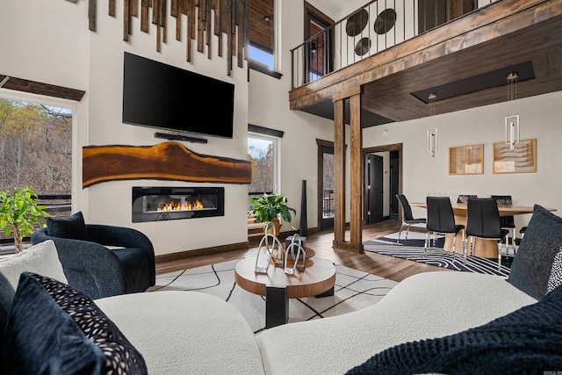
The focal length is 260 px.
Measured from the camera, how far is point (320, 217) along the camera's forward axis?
598cm

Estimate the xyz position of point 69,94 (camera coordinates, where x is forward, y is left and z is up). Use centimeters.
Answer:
(302, 244, 108)

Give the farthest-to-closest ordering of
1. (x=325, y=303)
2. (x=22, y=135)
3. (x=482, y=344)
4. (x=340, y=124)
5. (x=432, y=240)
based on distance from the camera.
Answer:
(x=432, y=240), (x=340, y=124), (x=22, y=135), (x=325, y=303), (x=482, y=344)

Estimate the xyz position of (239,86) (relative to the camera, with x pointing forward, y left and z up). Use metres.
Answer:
(4.28, 0.68, 1.65)

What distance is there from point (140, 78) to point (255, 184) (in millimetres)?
2578

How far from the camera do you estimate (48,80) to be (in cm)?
297

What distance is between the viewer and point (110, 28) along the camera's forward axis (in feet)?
10.3

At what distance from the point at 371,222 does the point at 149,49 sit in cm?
631

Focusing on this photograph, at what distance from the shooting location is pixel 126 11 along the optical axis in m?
3.23

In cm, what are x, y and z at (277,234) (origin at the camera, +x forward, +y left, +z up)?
(489, 6, -87)

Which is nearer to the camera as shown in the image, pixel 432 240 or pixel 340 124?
pixel 340 124

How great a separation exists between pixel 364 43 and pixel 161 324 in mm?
6650

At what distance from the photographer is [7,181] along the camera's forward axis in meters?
2.78

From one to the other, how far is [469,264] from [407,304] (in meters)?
2.91

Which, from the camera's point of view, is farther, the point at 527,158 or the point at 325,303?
the point at 527,158

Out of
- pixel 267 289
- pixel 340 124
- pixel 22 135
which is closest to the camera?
pixel 267 289

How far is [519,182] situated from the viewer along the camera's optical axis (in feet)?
15.7

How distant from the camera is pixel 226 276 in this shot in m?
2.92

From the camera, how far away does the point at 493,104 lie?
5.09 metres

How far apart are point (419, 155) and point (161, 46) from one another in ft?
18.5

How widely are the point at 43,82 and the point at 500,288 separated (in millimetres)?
4497

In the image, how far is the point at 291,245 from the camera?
200cm

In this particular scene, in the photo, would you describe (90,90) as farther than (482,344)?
Yes
